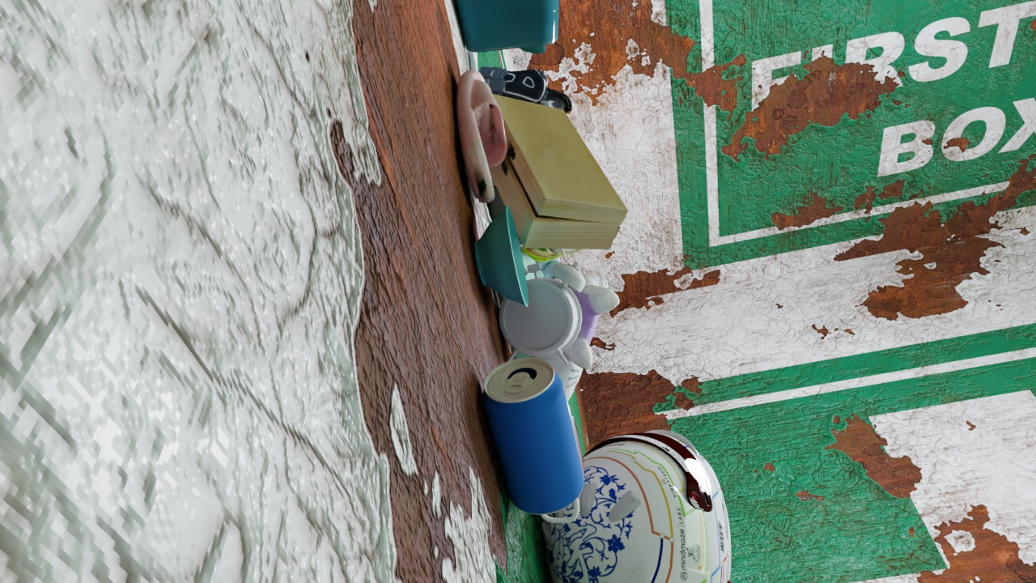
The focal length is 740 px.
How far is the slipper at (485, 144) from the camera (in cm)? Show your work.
Opposite edges: (469, 70), (491, 202)
Real size parallel to the image plane ~ 16.9 cm
Size in pixels = sqrt((491 - 469)**2 + (202 - 70)**2) = 134 px
Depth = focal length * real size / size in pixels = 740 * 16.9 / 134 = 93.3 cm
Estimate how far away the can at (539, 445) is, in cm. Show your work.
Opposite edges: (513, 359), (556, 512)
Real size parallel to the image plane ~ 15.7 cm
Size in pixels = sqrt((556 - 513)**2 + (512 - 359)**2) = 159 px
Depth = focal length * real size / size in pixels = 740 * 15.7 / 159 = 73.1 cm
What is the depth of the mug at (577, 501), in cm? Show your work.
Opposite edges: (576, 428), (542, 519)
Real size parallel to the image plane ~ 11.0 cm
Size in pixels = sqrt((576 - 542)**2 + (519 - 428)**2) = 97 px
Depth = focal length * real size / size in pixels = 740 * 11.0 / 97 = 83.9 cm
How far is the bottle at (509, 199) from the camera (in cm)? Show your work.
Opposite edges: (515, 175), (519, 243)
Real size parallel to the image plane ~ 9.8 cm
Size in pixels = sqrt((519 - 515)**2 + (243 - 175)**2) = 68 px
Depth = focal length * real size / size in pixels = 740 * 9.8 / 68 = 106.6 cm
